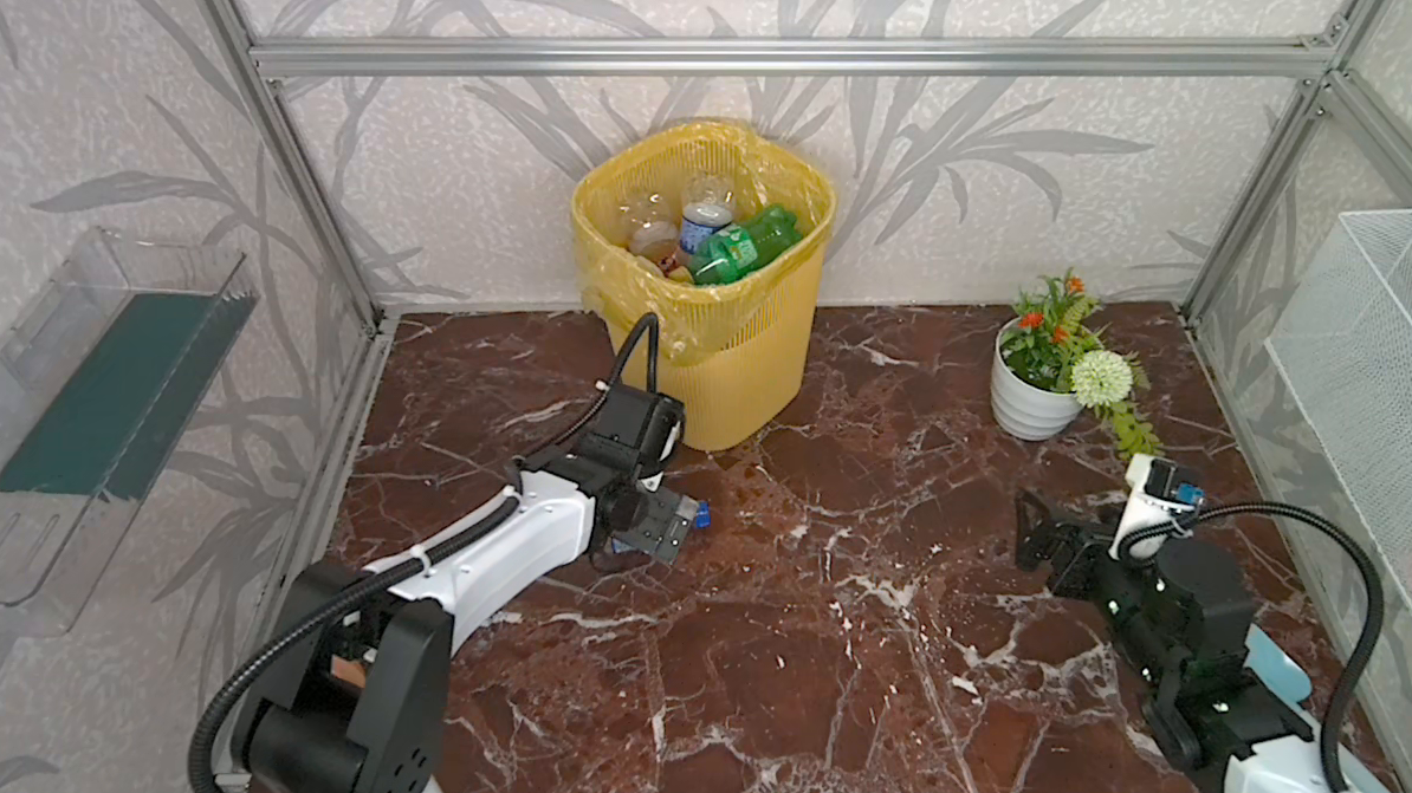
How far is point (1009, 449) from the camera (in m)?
1.081
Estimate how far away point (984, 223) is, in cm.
117.1
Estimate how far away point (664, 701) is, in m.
0.884
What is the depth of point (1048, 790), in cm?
83.0
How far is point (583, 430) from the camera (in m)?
0.737
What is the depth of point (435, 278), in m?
1.230
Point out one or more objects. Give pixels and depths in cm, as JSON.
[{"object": "artificial green flowering plant", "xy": [1055, 344], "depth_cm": 99.1}, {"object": "white flower pot", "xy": [1032, 411], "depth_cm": 102.9}]
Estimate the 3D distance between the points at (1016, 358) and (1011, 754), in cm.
45.5
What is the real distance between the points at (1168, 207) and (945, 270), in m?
0.298
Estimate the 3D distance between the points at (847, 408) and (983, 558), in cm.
25.7
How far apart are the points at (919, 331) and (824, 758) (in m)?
0.596
